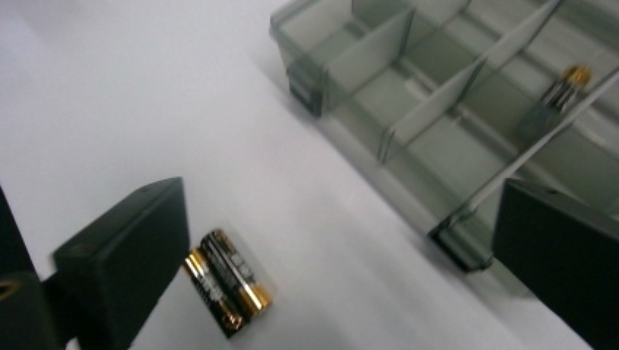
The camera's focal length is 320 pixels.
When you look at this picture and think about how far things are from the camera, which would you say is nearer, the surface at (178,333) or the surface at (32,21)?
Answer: Closer: the surface at (178,333)
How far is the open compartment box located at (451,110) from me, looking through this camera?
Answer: It's roughly 192 mm from the lens.
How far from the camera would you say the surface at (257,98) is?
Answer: It's about 211 mm away.
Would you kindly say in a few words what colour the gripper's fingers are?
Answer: Black or dark grey
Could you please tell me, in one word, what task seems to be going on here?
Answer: Sorting
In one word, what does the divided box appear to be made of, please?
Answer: Plastic
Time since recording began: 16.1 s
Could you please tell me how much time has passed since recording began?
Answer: 16.1 s
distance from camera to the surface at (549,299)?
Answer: About 73 mm.
